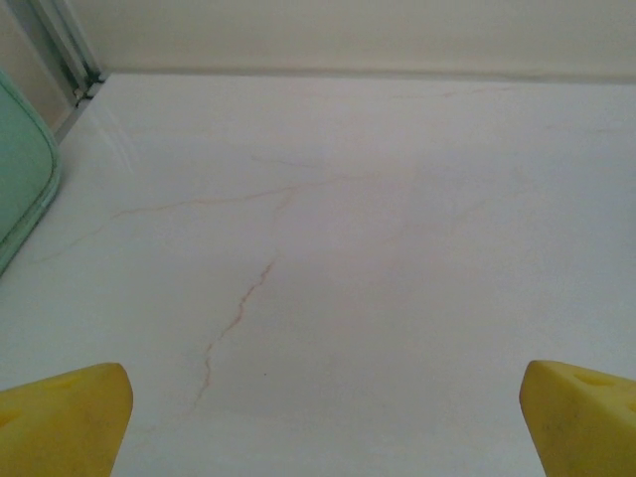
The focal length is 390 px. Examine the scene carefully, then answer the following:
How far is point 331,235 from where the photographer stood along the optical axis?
27.3 centimetres

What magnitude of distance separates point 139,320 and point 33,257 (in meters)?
0.101

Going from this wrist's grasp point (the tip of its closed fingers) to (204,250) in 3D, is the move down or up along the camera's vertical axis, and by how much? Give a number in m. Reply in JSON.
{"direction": "up", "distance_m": 0.025}

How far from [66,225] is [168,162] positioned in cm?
9.0

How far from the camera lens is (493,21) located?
1.221ft

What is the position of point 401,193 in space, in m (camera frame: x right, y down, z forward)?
(0.062, -0.032, 0.295)

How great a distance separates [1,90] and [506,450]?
0.365m

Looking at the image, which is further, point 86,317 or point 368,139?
point 368,139

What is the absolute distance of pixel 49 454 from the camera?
0.068 m

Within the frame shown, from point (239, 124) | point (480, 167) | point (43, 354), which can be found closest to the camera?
point (43, 354)

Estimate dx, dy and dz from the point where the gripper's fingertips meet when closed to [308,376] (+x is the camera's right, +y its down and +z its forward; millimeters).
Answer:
(-7, 42, 121)

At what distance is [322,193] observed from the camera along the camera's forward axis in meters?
0.297

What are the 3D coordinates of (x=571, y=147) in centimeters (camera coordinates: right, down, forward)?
(20.8, -7.3, 31.9)

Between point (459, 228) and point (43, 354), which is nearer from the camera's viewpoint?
point (43, 354)

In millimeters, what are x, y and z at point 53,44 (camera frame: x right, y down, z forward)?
(-277, -200, 402)

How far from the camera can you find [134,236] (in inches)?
10.96

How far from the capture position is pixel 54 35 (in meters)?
0.399

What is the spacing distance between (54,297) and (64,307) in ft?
0.038

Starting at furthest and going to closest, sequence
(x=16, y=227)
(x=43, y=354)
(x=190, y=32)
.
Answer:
(x=190, y=32), (x=16, y=227), (x=43, y=354)

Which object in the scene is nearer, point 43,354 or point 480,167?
point 43,354

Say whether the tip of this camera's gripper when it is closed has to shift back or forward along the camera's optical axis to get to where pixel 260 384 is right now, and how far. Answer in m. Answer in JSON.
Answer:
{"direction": "forward", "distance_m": 0.119}

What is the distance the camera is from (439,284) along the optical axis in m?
0.246

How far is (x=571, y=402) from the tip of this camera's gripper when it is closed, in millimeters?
51

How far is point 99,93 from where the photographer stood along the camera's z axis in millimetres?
390

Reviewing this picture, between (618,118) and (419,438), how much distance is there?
32.9 cm

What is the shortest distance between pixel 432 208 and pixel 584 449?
22.3 centimetres

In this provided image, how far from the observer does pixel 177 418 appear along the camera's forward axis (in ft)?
0.667
